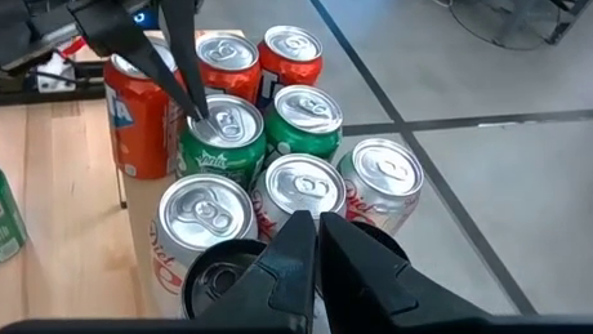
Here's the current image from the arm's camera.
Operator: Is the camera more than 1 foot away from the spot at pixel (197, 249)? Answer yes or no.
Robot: no
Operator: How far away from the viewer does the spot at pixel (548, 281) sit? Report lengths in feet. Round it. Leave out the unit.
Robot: 6
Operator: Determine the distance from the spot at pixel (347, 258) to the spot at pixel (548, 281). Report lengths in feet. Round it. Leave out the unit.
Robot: 6
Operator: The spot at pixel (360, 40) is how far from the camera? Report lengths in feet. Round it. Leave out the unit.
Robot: 8
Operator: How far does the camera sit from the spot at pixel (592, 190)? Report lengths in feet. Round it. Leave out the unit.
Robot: 7
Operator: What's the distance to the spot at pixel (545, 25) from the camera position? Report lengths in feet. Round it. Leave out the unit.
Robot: 11
